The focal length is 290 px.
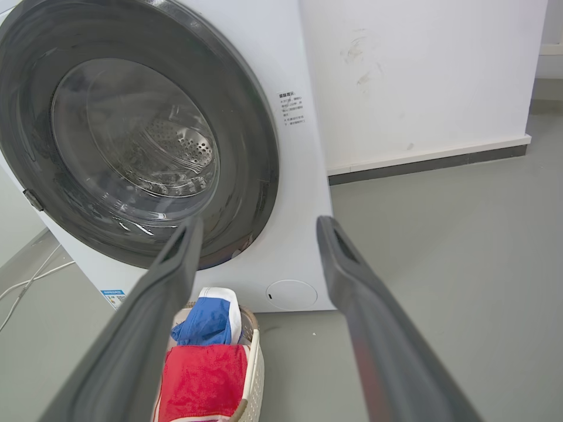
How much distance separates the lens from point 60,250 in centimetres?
121.5

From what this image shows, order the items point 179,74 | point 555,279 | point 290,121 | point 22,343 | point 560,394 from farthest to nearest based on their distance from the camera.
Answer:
1. point 22,343
2. point 555,279
3. point 560,394
4. point 290,121
5. point 179,74

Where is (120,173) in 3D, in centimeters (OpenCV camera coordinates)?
(-32.3, -7.6, 55.4)

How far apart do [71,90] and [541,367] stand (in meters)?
0.921

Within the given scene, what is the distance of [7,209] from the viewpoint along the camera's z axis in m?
1.107

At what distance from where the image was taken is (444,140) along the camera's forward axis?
40.96 inches

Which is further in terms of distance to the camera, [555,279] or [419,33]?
[419,33]

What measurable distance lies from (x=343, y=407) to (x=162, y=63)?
639mm

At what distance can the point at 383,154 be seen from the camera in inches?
42.65

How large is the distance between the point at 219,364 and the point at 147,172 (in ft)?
1.254

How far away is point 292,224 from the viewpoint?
20.94 inches

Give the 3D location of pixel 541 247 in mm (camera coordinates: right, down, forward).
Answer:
(617, 87, 731)

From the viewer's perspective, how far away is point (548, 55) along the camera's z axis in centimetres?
124.3

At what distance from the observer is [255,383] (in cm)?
48.4

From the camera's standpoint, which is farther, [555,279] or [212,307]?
[555,279]

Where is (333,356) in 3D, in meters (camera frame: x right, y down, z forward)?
(0.106, 0.303, 0.620)

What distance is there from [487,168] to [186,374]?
3.625ft

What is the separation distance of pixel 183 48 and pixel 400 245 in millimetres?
730

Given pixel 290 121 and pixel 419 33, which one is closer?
pixel 290 121

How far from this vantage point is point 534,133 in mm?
1135

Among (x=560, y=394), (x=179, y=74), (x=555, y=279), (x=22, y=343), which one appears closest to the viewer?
(x=179, y=74)

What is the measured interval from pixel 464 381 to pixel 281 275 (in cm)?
37.4

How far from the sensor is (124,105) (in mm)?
450
